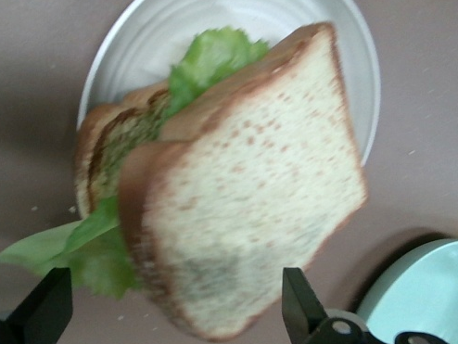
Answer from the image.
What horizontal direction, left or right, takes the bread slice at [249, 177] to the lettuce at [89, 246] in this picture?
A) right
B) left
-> B)
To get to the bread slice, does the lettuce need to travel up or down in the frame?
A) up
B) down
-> A)
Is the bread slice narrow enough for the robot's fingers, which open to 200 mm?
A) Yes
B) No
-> A)
